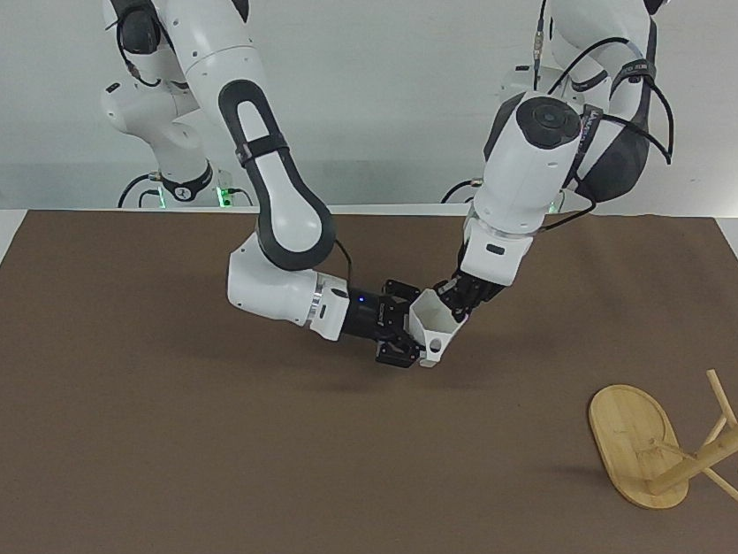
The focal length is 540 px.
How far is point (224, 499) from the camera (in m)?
0.862
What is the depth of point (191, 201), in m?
1.292
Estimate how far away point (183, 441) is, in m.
0.920
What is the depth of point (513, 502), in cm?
87.1
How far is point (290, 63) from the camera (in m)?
1.593
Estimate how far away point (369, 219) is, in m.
1.242
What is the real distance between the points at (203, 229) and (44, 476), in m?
0.584
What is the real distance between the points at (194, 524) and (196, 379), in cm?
25.8
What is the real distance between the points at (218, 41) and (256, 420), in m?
0.589
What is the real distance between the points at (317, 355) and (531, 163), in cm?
57.1
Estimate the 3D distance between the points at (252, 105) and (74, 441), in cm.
62.6
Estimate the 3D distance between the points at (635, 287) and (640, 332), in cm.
11.3
